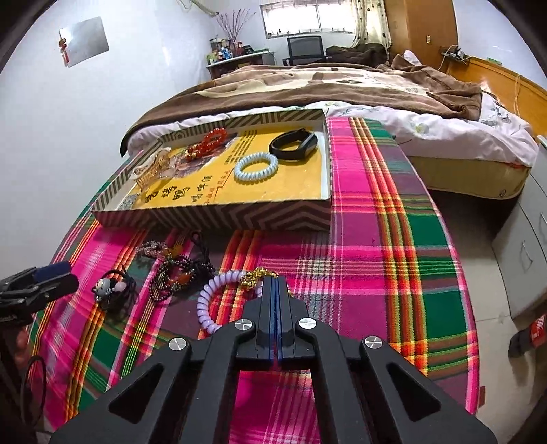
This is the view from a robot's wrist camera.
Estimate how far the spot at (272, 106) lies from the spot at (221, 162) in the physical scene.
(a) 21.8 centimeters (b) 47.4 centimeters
(b)
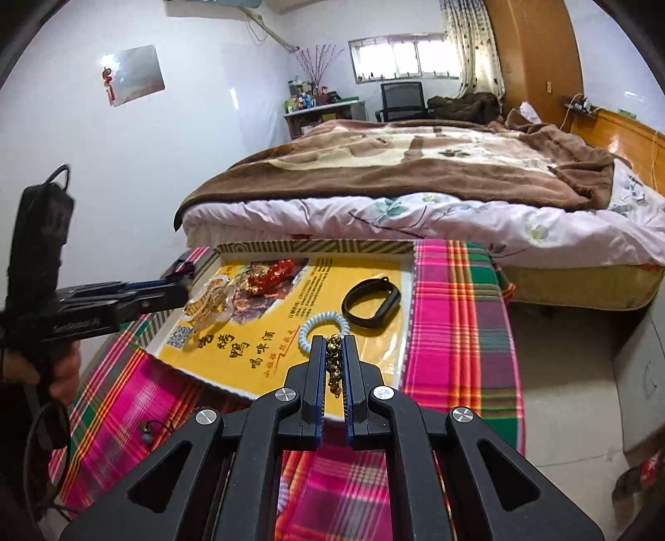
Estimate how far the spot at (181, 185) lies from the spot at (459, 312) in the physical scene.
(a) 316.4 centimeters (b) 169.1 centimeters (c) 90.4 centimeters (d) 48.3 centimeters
(b)
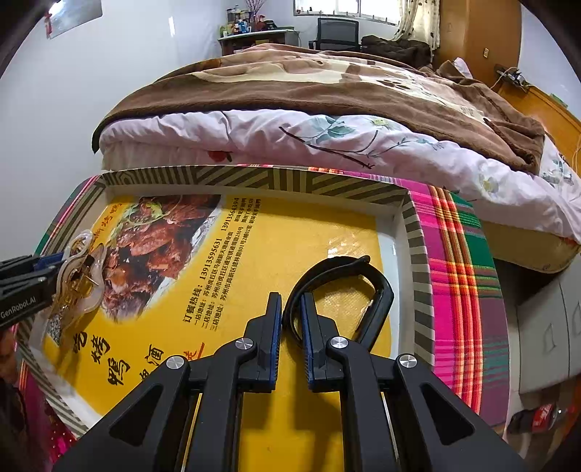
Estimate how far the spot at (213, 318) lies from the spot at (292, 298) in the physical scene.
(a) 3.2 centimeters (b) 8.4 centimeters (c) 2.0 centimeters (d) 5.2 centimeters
(d)
